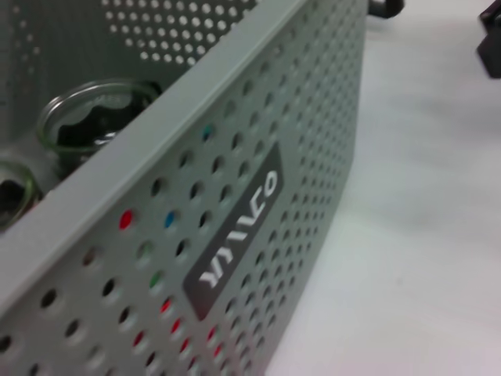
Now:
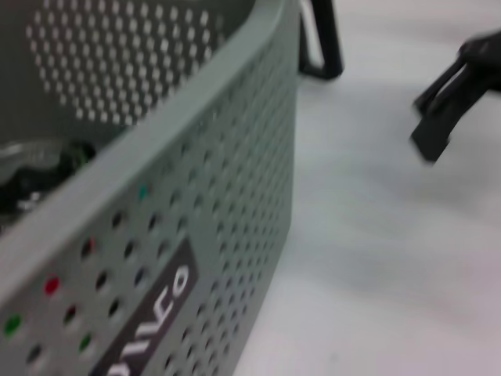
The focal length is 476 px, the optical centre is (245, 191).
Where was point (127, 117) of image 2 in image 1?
[190, 57]
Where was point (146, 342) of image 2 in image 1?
[245, 234]
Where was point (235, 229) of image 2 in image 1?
[312, 146]
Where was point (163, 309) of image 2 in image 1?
[258, 206]
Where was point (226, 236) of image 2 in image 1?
[305, 150]
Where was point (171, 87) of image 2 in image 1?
[234, 23]
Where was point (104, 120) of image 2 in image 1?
[167, 61]
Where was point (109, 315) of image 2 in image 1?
[220, 200]
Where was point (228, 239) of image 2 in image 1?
[307, 154]
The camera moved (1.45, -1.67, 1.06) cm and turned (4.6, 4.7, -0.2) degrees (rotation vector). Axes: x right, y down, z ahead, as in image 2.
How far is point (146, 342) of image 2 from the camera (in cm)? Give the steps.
In image 1: (245, 234)
Lens distortion: small
Corrected for the turn = (245, 234) rotated by (-4.6, -4.7, 0.2) degrees = (205, 273)
Disparity in y = 273 - 342 = -69 px
Pixels from centre = 273 - 191 = 82 px
Depth = (focal length × move down - pixels from centre × move ahead) / disparity = (476 × (-1.67) - 82 × 1.06) / (-69) = (-794.92 - 86.92) / (-69) = -881.84 / (-69) = 12.8 cm
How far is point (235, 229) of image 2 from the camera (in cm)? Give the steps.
In image 1: (312, 146)
Lens distortion: small
Corrected for the turn = (312, 146) rotated by (-4.6, -4.7, 0.2) degrees = (272, 185)
Disparity in y = 185 - 229 = -44 px
Pixels from centre = 185 - 191 = -6 px
Depth = (focal length × move down - pixels from centre × move ahead) / disparity = (476 × (-1.67) - (-6) × 1.06) / (-44) = (-794.92 - (-6.36)) / (-44) = -788.56 / (-44) = 17.9 cm
